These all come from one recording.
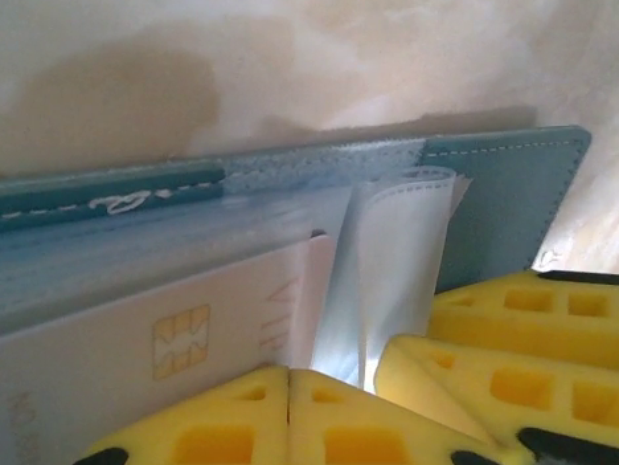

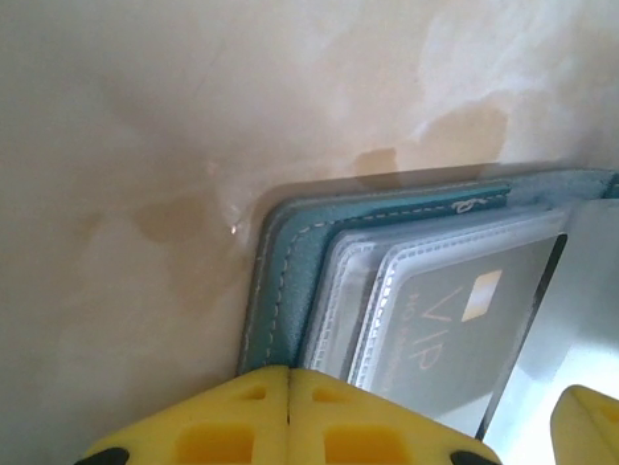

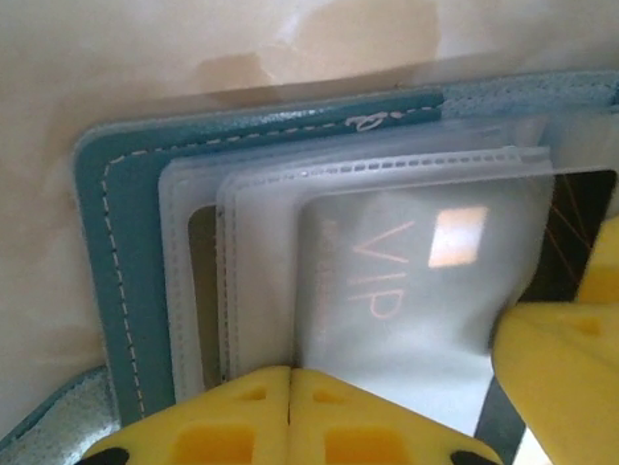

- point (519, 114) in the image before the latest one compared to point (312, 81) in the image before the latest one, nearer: point (312, 81) in the image before the latest one
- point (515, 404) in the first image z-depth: 9 centimetres
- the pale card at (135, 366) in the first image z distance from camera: 7 centimetres
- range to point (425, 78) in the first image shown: 9 centimetres
